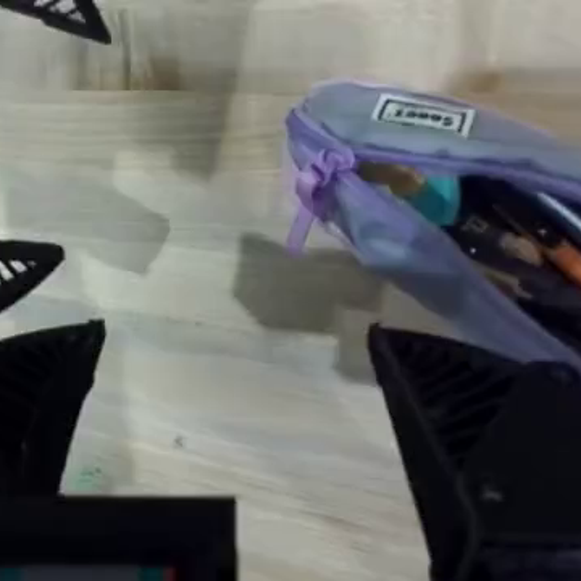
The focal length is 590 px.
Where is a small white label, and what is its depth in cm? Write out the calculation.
Location: (409, 112)
Opposite edges: (376, 106), (471, 123)
Size in pixels = sqrt((471 - 376)^2 + (123 - 106)^2) = 97 px
Physical size: about 3.9 cm
Depth = focal length * physical size / size in pixels = 590 * 3.9 / 97 = 23.7 cm
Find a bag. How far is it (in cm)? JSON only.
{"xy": [359, 123], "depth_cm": 24.1}
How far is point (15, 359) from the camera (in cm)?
15.6
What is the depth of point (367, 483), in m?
0.345
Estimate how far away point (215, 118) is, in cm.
33.5
